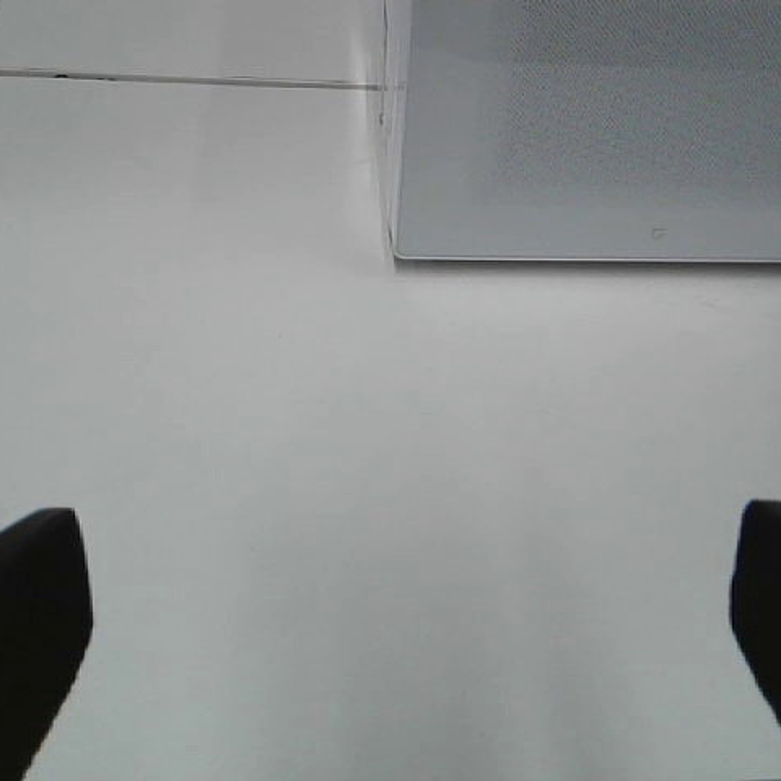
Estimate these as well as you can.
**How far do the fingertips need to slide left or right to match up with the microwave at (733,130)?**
For the microwave at (733,130): 18.6 cm to the right.

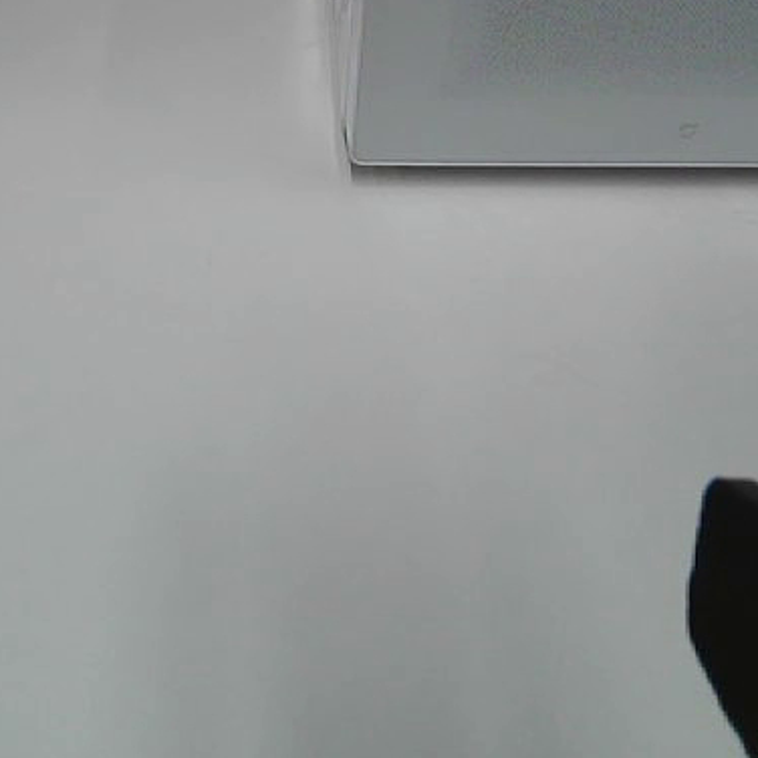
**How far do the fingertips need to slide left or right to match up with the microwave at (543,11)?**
For the microwave at (543,11): 11.1 cm to the right.

